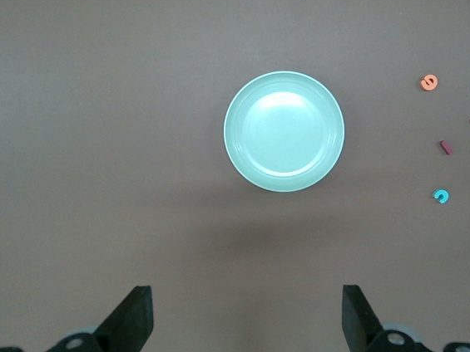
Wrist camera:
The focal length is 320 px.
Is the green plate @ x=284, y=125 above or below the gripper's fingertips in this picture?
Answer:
above
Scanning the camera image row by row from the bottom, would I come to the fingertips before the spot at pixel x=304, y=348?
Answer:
no
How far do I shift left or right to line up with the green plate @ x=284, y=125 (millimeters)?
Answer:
right: 35 mm
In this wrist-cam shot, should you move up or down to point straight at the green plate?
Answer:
up
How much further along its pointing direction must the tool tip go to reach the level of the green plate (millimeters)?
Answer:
~389 mm
